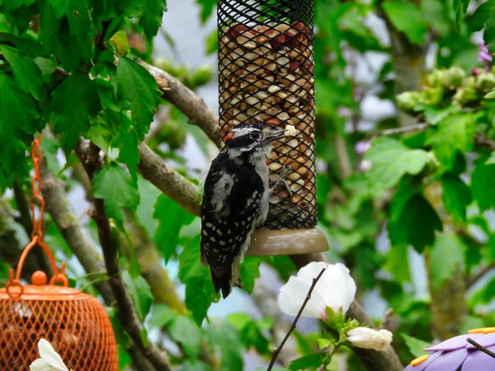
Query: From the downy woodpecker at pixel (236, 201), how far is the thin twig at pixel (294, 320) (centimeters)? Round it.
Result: 17 centimetres
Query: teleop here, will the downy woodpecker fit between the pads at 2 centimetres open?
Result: no
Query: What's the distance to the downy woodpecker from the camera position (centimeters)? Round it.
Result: 103 centimetres
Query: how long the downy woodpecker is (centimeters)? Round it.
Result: 15 centimetres
